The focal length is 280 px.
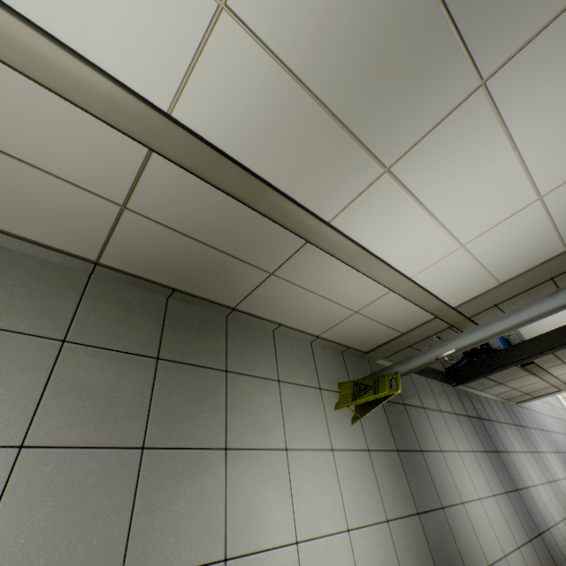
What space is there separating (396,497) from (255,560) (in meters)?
1.56

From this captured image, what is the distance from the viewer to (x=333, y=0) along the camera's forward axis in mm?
983

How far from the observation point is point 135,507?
52.7 inches

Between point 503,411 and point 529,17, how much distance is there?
23.6 feet

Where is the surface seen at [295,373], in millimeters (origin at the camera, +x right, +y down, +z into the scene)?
(115, 812, 2535)

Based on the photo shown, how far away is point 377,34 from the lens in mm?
1068

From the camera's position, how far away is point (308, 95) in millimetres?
1198

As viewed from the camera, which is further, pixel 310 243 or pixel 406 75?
pixel 310 243

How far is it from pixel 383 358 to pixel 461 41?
10.3 feet

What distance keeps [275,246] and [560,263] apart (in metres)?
2.42

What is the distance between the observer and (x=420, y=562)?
7.45 feet

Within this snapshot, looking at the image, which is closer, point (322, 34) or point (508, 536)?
point (322, 34)

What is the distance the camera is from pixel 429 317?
9.44ft

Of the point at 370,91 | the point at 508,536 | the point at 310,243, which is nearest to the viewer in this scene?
the point at 370,91

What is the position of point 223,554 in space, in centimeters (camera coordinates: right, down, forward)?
(-31, 140, 146)

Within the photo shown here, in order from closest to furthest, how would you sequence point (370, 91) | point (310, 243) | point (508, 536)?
point (370, 91), point (310, 243), point (508, 536)

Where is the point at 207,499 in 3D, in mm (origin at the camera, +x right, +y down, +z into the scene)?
(-414, 1183, 1548)

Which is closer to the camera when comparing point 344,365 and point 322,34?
point 322,34

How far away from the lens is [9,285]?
4.91ft

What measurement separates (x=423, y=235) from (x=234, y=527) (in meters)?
2.11

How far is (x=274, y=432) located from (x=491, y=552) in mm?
2981

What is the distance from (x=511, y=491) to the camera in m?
4.10

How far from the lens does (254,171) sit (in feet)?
4.70
